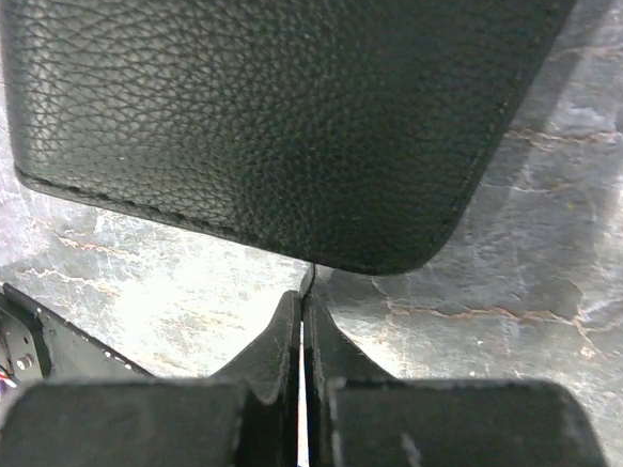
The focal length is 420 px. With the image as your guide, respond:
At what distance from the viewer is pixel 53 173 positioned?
0.089 meters

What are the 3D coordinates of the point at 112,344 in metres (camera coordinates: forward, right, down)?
(0.248, -0.120, 0.067)

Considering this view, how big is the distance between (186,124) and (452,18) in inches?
2.08

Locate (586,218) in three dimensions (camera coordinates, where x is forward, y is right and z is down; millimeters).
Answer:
(99, 65, -4)

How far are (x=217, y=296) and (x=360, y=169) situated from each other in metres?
0.115

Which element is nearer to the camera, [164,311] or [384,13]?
[384,13]

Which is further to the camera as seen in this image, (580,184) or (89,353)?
(89,353)

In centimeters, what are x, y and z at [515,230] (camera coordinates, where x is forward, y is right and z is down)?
(10.8, 5.3, -0.1)

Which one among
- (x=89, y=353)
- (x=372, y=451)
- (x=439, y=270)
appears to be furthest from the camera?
(x=89, y=353)

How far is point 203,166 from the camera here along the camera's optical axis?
8.7cm

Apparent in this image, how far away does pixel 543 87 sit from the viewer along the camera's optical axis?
0.312 feet

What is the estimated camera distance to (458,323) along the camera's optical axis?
125 millimetres

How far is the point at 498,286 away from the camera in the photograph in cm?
11.5

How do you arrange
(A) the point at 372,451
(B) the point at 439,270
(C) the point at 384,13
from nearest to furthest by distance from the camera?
1. (A) the point at 372,451
2. (C) the point at 384,13
3. (B) the point at 439,270

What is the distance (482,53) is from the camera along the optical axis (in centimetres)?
7.7

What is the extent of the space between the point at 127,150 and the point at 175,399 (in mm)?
66

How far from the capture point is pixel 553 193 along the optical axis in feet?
0.331

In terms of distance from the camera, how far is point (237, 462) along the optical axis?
3.3 centimetres

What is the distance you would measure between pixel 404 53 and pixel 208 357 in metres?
0.167

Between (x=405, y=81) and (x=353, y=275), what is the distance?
7.5 cm

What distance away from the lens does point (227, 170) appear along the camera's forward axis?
8.7 cm

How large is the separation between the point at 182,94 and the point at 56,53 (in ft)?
0.079

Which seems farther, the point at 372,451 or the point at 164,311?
the point at 164,311
